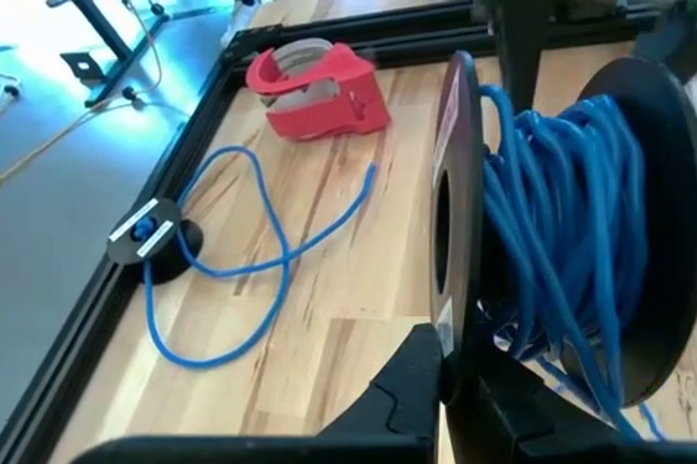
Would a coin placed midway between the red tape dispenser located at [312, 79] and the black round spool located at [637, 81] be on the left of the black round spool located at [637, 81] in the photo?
yes
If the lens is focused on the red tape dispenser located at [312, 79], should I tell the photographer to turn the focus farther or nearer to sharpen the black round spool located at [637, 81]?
nearer
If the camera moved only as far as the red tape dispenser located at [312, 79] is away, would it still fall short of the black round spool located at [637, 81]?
no
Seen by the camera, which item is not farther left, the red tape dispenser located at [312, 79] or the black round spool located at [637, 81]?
the black round spool
